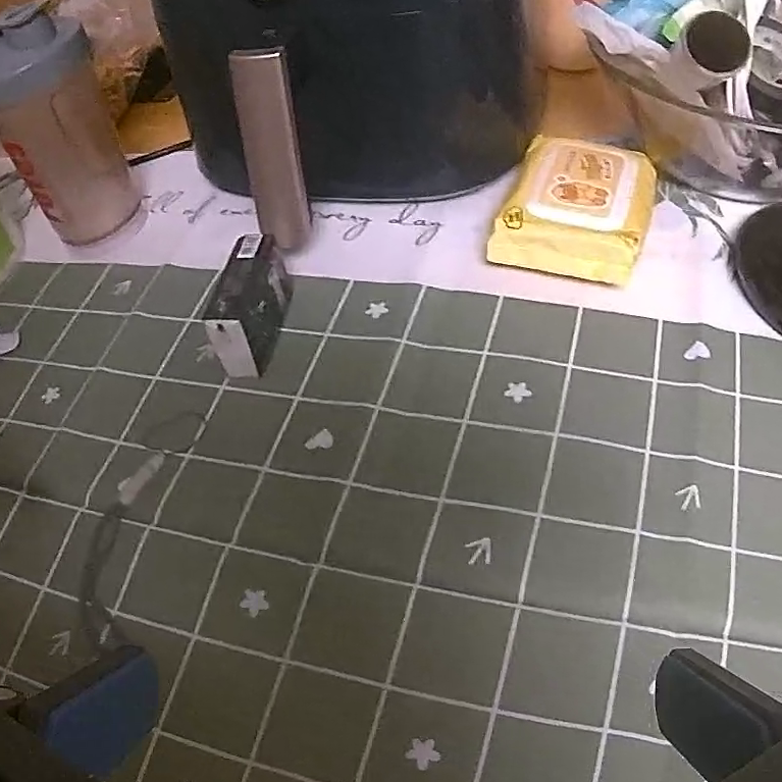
Longest side of the small box at pixel 243,315 — how long? Reply in plain English. In the real world, the longest dimension of the small box at pixel 243,315 is about 8.0 centimeters.
